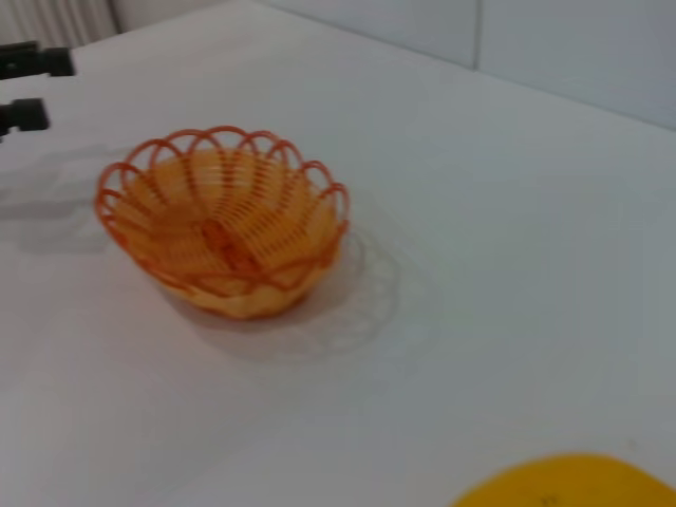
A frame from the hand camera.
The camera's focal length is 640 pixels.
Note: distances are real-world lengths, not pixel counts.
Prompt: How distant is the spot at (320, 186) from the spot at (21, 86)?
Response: About 15.9 in

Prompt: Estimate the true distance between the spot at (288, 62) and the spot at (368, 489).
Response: About 19.0 in

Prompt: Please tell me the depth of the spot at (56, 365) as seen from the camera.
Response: About 12.6 in

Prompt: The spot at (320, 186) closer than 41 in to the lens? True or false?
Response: True

